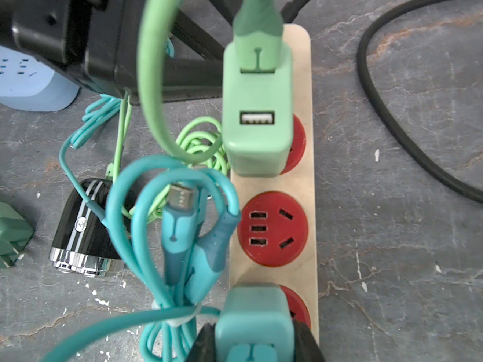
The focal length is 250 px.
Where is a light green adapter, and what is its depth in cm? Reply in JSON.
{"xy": [257, 78], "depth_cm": 8.4}
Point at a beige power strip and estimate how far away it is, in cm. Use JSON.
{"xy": [284, 183], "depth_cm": 12.1}
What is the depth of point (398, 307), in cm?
16.5
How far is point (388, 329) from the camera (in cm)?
16.4
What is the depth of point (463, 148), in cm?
17.6
